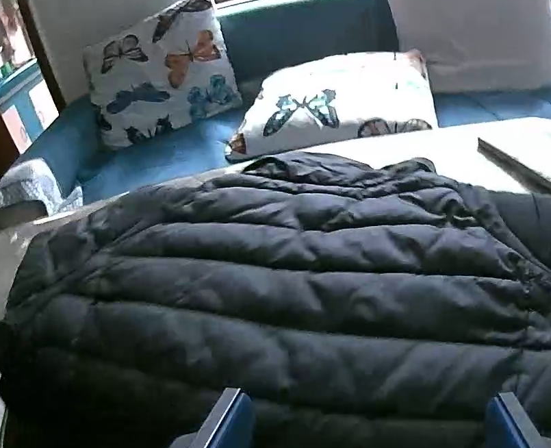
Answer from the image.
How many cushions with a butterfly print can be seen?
Two cushions
How much more distant from the viewpoint is pixel (57, 81) than pixel (339, 250)? Report lengths in cm.
154.8
Of the two, the spot at (536, 170) and pixel (138, 109), which one is farther back?
pixel (138, 109)
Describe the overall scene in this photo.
A black quilted puffer garment is spread out on a pale surface in the foreground. Behind it is a blue sofa with white cushions printed with butterflies. Two gripper fingertips show at the bottom edge, and part of a dark, flat object lies at the right.
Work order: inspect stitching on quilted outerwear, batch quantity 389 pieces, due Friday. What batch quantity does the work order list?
The work order lists a batch quantity of 389 pieces.
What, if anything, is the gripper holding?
The gripper does not appear to be holding anything; its fingertips are apart in front of the black quilted garment.
